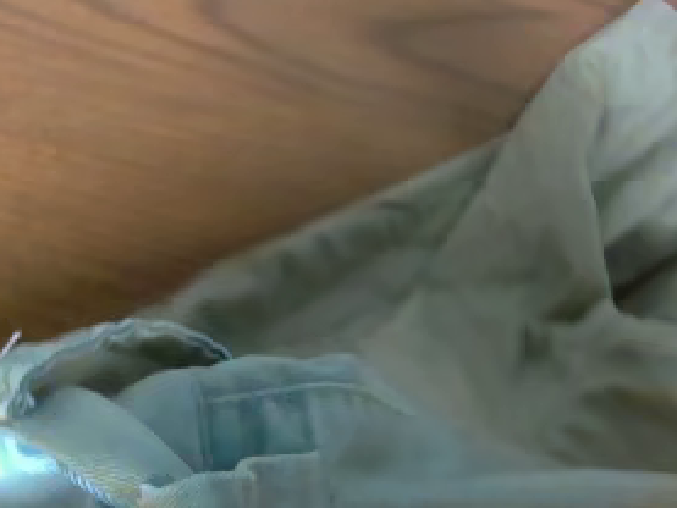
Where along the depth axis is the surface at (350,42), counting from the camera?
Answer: The surface at (350,42) sits about 18.8 inches away.
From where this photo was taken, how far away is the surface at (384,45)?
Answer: 18.9 inches or so.
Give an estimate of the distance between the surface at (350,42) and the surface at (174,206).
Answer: 5.7 inches or so.
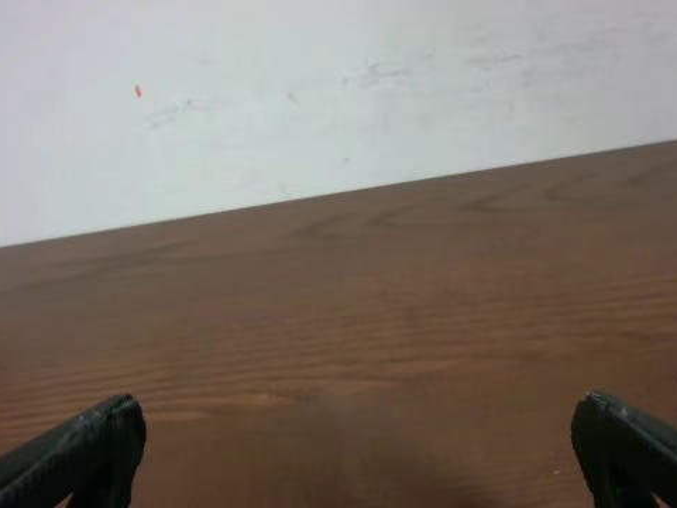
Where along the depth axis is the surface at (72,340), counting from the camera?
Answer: The surface at (72,340) sits about 16.7 inches away.
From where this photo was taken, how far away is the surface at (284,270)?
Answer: 18.7 inches or so.
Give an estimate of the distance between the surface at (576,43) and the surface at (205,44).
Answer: 17.5 inches or so.
